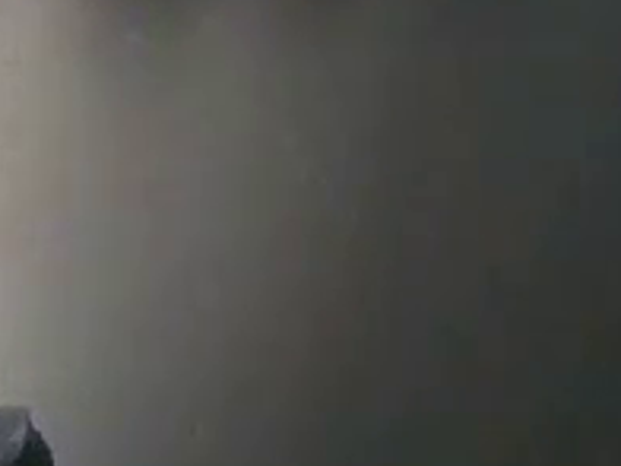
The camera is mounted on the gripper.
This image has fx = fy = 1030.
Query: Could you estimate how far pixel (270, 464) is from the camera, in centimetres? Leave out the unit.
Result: 22.5
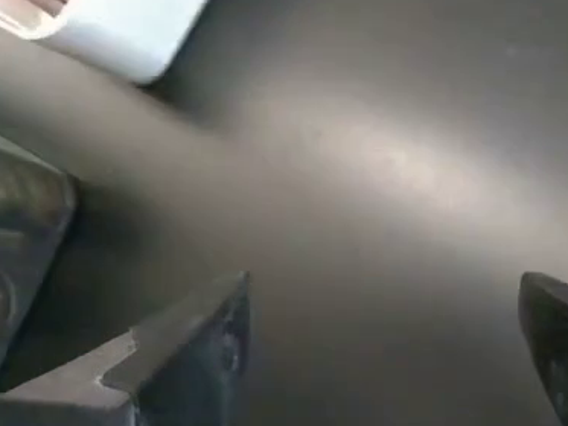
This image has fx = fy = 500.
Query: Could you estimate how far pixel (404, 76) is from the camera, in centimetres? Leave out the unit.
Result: 26.3
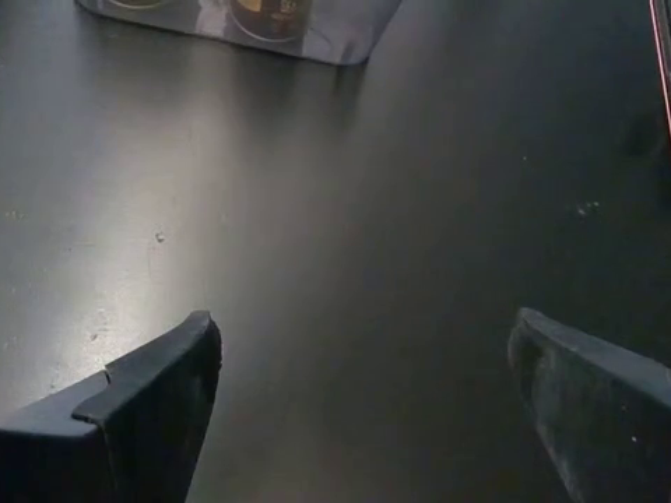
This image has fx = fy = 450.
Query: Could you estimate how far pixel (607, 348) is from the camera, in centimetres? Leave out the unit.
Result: 8.2
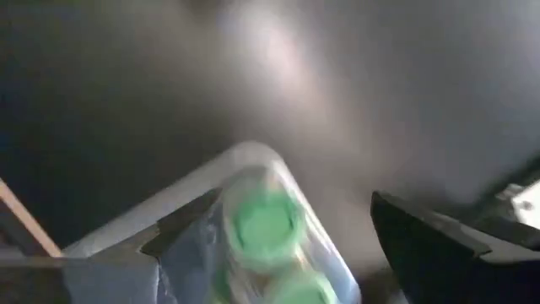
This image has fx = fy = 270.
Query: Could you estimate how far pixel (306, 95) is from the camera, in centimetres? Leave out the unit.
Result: 25.7
